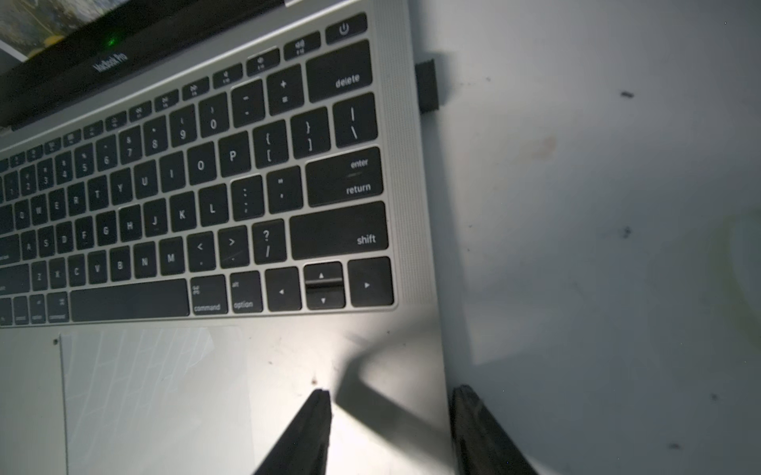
Query: Tell me which way, left or right, the TCP should go for the wireless mouse receiver located at (426, 86).
Result: right
Query: Advance the TCP 3.8 inches along its approach direction: would it remain short of the wireless mouse receiver located at (426, 86)? Yes or no?
Result: no
